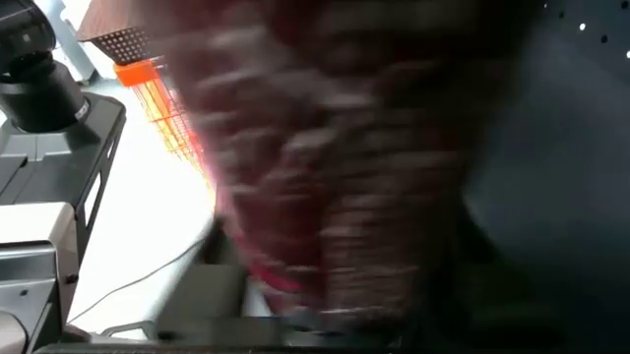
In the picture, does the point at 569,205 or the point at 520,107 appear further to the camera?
the point at 520,107

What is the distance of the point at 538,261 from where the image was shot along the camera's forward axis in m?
0.169

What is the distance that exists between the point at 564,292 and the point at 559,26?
8.47 inches

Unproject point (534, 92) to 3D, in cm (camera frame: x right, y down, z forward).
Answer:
(16.5, -6.4, 24.2)

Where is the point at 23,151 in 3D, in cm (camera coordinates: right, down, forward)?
(-36.0, -3.2, 39.8)

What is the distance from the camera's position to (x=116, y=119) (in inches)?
18.24

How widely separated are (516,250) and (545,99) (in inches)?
5.03

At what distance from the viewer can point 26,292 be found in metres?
0.319

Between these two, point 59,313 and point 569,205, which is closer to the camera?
point 569,205

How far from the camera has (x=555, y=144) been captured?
0.211 m

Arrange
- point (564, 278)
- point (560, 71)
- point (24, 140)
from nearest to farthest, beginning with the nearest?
point (564, 278)
point (560, 71)
point (24, 140)

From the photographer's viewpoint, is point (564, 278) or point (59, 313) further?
point (59, 313)

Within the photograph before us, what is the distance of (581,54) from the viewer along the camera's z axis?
24.4 cm

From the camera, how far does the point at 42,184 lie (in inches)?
14.75

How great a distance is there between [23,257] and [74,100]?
210 mm

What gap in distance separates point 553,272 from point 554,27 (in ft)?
0.690

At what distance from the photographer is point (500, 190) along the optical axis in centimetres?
19.6

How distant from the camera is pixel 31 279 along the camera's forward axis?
32.4cm

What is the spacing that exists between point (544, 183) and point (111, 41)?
2.436 ft

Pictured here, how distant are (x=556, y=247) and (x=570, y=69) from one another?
6.23 inches

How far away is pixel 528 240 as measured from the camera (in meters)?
0.176

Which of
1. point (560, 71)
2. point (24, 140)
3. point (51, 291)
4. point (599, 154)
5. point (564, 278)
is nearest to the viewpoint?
point (564, 278)

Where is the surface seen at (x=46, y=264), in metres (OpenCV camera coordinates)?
(-0.272, 0.088, 0.327)
